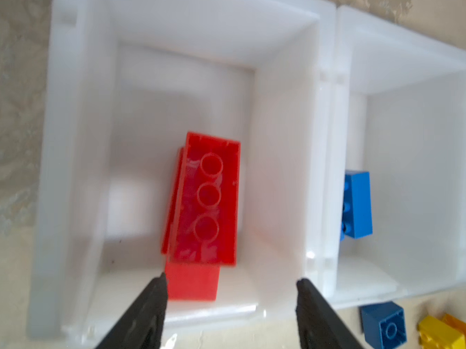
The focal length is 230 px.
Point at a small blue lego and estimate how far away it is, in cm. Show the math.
Location: (382, 317)
Edges: (364, 332), (404, 325)
Apparent span = √((404 − 364)² + (332 − 325)²) = 41 px
Real span ≈ 3.8 cm
Distance = focal length × real span / apparent span = 230 × 3.8 / 41 = 21.3 cm
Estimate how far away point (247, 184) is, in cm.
18.2
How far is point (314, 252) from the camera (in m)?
0.117
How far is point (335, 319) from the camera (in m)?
0.070
